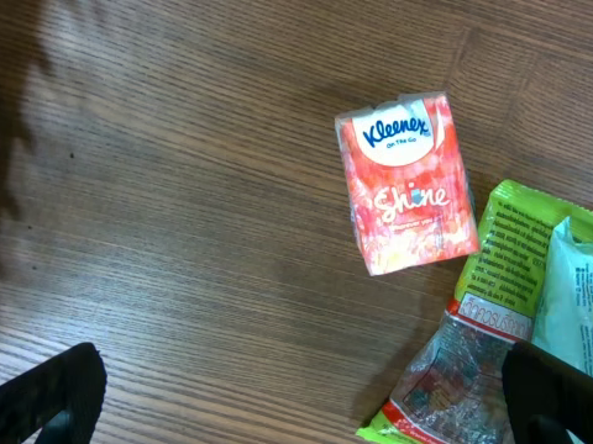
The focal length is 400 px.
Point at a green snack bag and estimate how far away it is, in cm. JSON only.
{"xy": [444, 407], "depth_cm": 21.5}
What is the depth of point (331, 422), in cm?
24.2
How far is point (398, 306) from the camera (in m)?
0.226
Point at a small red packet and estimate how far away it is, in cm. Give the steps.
Pixel: (413, 221)
Opposite edges: (387, 104), (424, 263)
Apparent size = √((424 - 387)² + (263 - 104)²) = 163 px
Physical size ≈ 7.3 cm
Depth = focal length · physical size / apparent size = 400 · 7.3 / 163 = 17.9 cm
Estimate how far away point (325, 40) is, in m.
0.193
